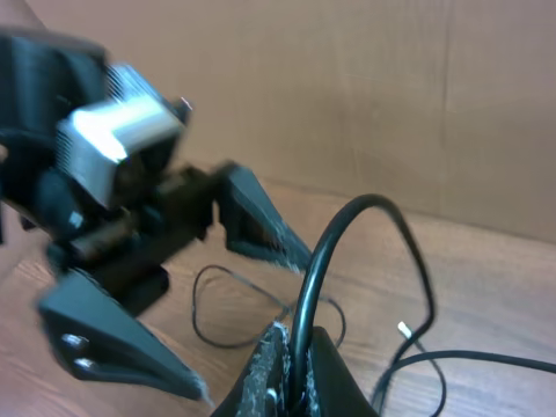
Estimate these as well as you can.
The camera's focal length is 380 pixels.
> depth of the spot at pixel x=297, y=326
8.5 centimetres.
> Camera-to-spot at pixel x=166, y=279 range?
24.0 centimetres.
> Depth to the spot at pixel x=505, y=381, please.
47.7 centimetres.
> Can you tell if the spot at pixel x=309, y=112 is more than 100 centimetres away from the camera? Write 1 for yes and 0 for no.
0
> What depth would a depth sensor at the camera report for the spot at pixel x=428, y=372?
51.4 centimetres.
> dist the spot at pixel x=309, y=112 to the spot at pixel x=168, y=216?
44.3 centimetres.
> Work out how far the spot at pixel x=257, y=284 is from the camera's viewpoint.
69.4 centimetres.
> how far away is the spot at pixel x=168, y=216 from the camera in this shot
21.8 centimetres.
